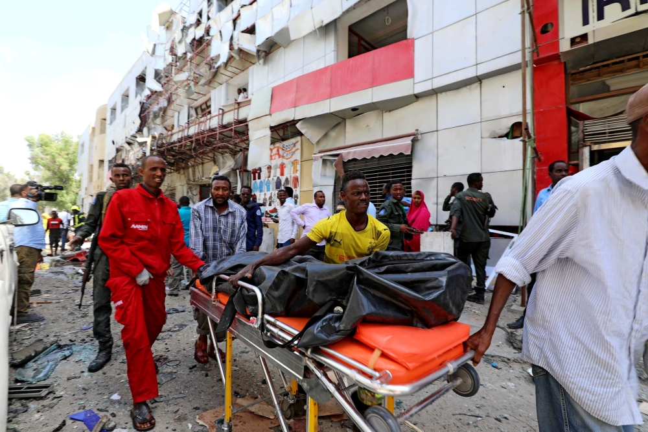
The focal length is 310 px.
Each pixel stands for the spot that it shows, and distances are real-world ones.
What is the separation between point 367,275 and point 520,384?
103 inches

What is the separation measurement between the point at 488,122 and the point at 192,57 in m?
14.0

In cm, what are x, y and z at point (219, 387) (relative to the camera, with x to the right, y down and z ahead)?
(-97, 159, 289)

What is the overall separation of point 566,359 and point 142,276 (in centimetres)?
272

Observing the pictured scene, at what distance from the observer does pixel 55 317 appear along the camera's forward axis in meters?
4.83

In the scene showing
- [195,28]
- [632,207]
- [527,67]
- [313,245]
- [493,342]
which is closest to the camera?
[632,207]

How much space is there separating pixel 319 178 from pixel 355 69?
10.2ft

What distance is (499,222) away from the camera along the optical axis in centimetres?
606

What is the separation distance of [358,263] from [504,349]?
297cm

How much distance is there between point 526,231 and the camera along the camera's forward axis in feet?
4.13

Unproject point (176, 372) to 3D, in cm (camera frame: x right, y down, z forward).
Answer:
(-150, 158, 316)

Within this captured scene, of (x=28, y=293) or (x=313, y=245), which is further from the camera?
(x=28, y=293)

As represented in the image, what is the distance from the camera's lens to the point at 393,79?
24.9 feet

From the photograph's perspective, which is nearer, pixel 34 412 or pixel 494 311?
pixel 494 311

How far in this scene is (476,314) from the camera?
180 inches

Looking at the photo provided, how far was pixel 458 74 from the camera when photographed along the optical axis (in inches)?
261

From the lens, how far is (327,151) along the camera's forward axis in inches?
359

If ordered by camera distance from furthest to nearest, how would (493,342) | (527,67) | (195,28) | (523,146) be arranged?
(195,28), (527,67), (523,146), (493,342)

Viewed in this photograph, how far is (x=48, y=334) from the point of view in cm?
414

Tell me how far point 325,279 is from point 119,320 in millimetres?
1885

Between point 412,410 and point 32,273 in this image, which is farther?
point 32,273

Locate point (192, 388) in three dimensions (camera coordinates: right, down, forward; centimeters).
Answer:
(-121, 159, 288)

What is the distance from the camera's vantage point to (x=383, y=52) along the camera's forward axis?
7.81 metres
